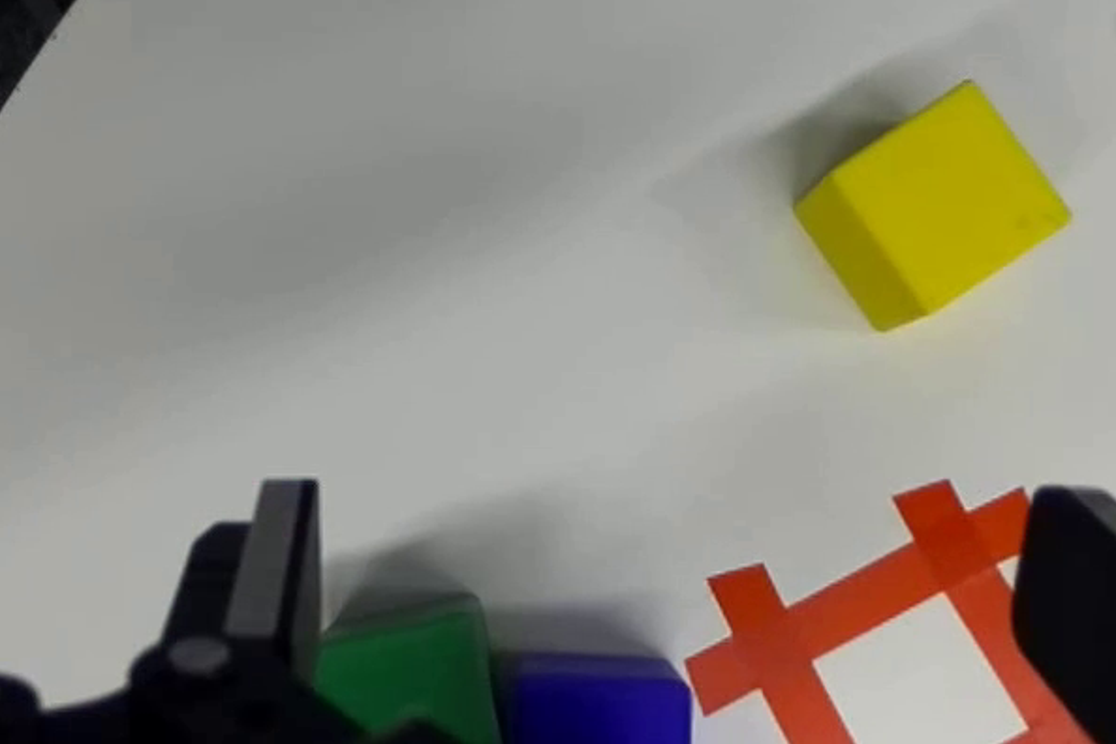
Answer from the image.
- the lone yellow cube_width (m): 0.065
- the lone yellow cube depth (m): 0.362
